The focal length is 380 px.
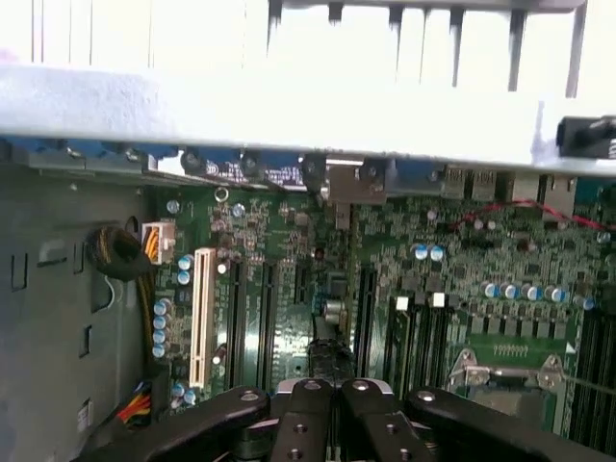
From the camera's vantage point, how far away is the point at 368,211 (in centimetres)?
23.6

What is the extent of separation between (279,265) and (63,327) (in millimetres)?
119

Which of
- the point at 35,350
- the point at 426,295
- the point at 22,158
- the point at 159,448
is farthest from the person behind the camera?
the point at 426,295

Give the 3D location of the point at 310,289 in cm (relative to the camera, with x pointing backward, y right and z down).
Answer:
(-24.0, 0.2, 3.4)

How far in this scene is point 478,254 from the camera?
0.777ft

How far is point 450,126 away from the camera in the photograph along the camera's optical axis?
8.5 cm

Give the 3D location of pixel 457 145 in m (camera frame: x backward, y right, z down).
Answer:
(-0.086, 0.034, -0.020)

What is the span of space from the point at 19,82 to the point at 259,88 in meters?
0.06

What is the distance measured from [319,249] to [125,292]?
11.8 cm

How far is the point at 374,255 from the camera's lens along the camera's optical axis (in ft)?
0.78

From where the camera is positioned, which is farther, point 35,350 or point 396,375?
point 396,375

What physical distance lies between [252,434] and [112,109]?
84 millimetres

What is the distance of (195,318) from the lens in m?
0.23

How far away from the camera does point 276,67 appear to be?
0.816 ft

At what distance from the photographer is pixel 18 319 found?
141 mm

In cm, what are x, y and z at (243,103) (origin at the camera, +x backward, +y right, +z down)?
(-8.5, -1.4, -3.0)

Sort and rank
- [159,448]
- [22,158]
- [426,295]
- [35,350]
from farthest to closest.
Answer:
[426,295]
[35,350]
[22,158]
[159,448]

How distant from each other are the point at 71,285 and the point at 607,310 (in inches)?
11.81

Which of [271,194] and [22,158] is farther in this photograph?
[271,194]

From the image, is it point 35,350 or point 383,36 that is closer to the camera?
point 35,350

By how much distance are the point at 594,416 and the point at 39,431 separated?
31.0 centimetres

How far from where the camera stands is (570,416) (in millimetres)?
242

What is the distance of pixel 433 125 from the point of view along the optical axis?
0.09 metres
